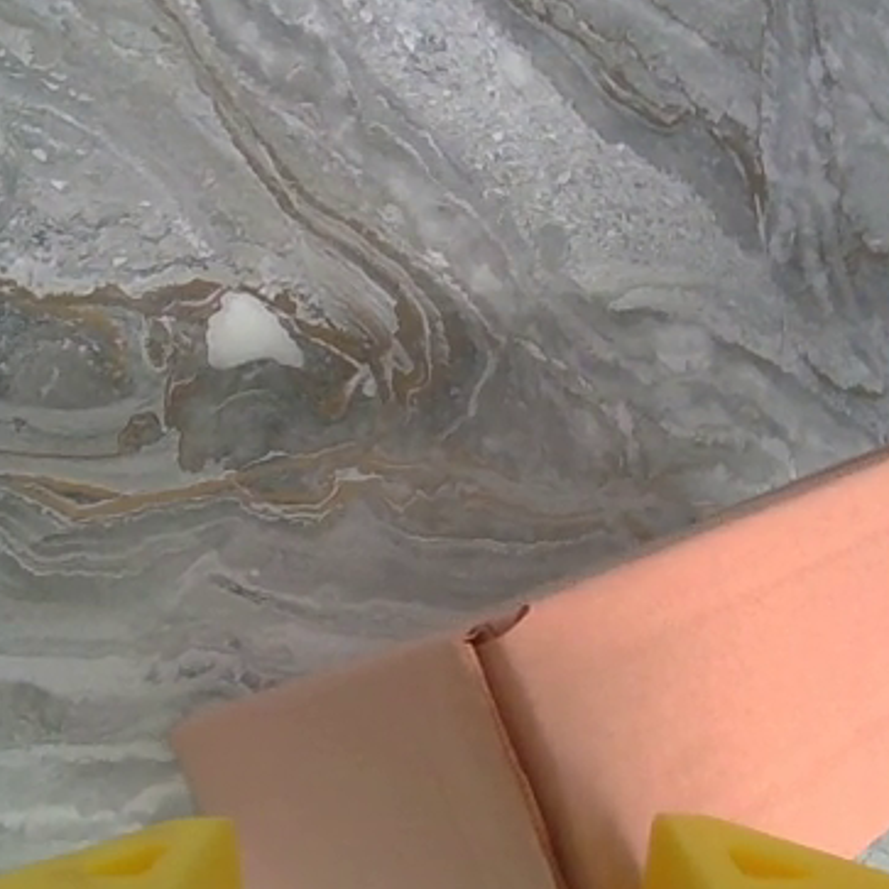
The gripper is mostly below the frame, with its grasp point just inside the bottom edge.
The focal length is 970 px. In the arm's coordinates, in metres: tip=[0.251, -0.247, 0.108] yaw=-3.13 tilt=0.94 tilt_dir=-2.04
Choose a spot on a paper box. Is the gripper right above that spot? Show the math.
Paper box: pixel (442, 802)
Spot straight below the gripper: (159, 866)
Offset right in the picture ≈ 0.007 m
Offset up in the picture ≈ 0.007 m
Picture right, in the arm's axes = (cos(yaw), sin(yaw)) = (cos(-3.13), sin(-3.13)) = (-1.000, -0.012)
Picture up, in the arm's axes = (-sin(yaw), cos(yaw)) = (0.012, -1.000)
Move = offset right × picture right + offset up × picture up = 0.007 × (-1.000, -0.012) + 0.007 × (0.012, -1.000) = (-0.007, -0.007) m
Target = tip + move = (0.251, -0.247) + (-0.007, -0.007) = (0.244, -0.254) m
Distance to move = √((-0.007)² + (-0.007)²) = 0.010 m
Lined up (within 0.02 m)? 0.010 < 0.02, so yes
